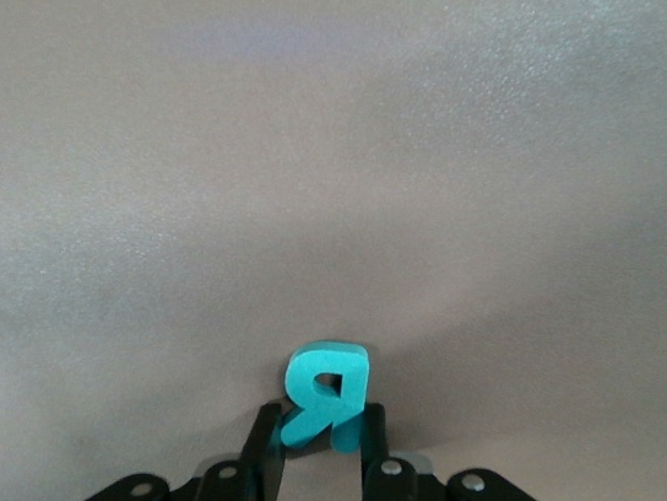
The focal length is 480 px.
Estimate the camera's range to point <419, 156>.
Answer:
Around 13.9 cm.
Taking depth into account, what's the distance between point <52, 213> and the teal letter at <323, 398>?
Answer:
Around 10.0 cm.
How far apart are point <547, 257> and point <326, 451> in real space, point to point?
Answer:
Around 9.4 cm.
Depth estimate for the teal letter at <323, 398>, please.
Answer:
Around 14.1 cm.
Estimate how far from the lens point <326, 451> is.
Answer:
Around 15.6 cm.
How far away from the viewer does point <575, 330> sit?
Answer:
Around 14.5 cm.
